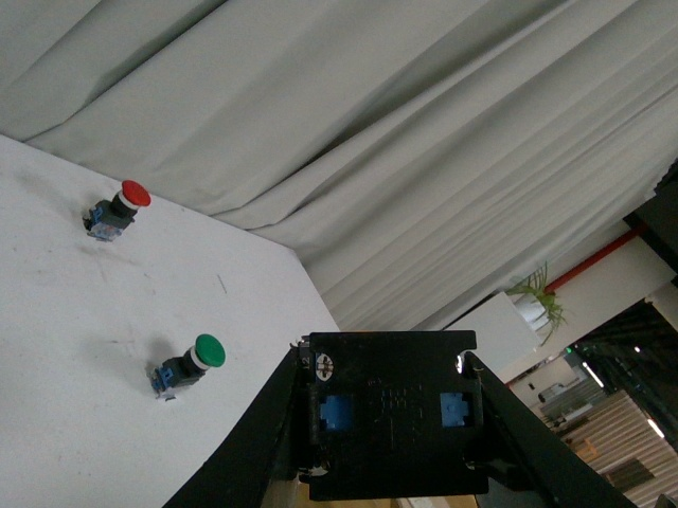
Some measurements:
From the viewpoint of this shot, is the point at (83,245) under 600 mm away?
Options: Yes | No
Yes
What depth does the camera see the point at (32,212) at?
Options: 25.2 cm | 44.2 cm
44.2 cm
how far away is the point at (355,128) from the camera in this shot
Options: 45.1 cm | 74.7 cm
74.7 cm
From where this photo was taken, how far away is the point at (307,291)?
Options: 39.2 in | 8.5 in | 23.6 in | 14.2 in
39.2 in
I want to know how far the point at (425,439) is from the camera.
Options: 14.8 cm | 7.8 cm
7.8 cm
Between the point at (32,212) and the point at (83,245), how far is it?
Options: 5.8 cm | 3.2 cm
5.8 cm
